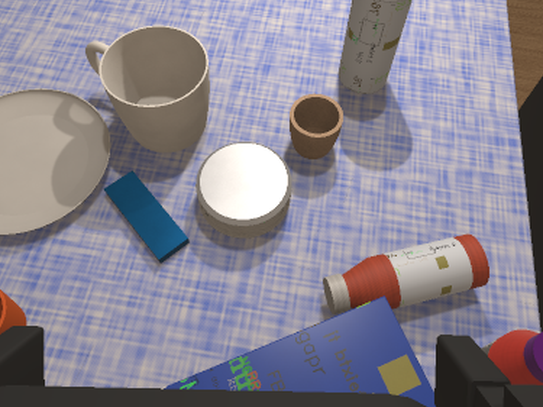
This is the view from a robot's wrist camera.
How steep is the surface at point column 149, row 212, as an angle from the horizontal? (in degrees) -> 0 deg
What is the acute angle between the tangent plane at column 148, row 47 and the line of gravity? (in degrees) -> 3 deg
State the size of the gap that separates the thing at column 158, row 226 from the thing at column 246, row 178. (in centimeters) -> 2.3 cm
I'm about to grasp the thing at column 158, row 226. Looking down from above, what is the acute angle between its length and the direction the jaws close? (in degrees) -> 48 deg
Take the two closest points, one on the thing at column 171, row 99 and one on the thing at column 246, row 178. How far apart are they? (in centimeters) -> 3.2 cm
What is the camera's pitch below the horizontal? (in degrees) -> 63 deg
